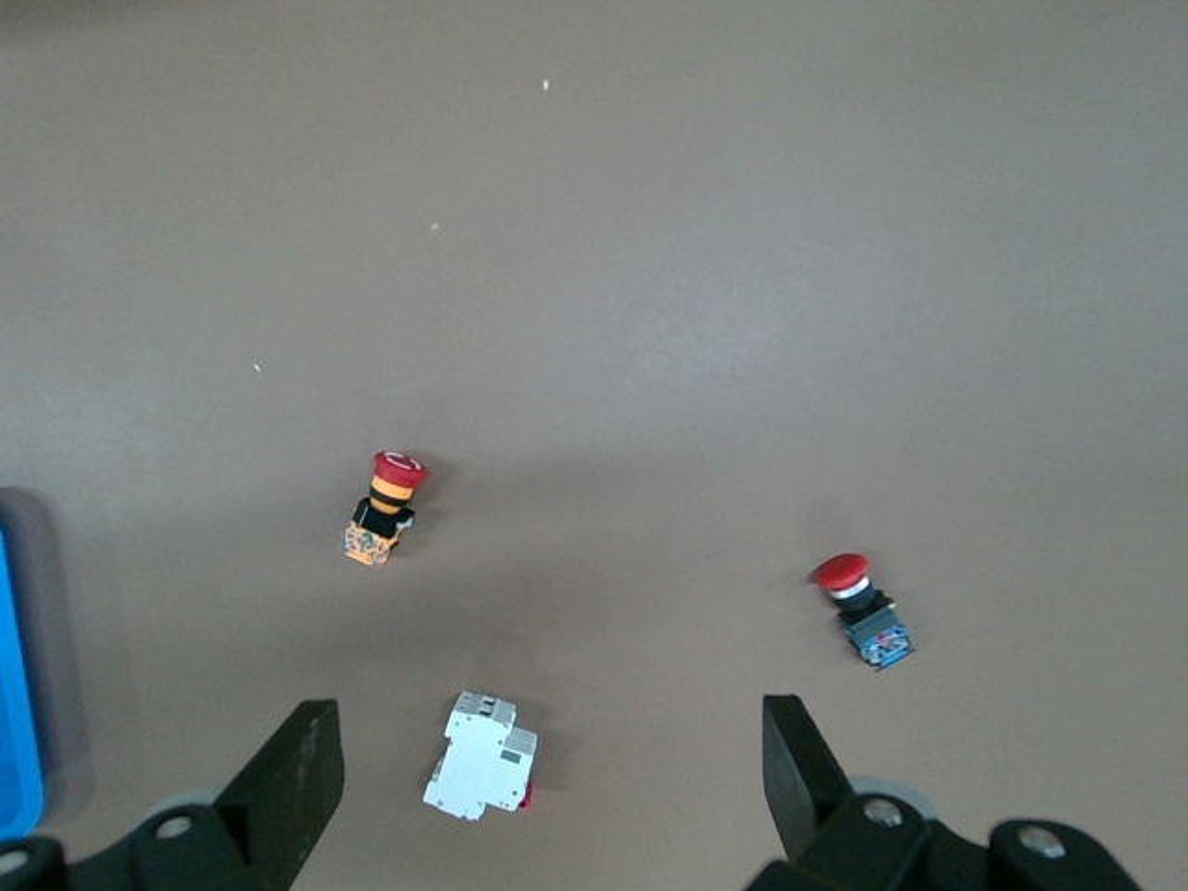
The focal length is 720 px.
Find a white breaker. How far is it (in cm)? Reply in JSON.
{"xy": [479, 754], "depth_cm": 50.9}
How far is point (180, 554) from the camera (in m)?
0.54
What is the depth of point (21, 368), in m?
0.53
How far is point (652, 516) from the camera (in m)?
0.53
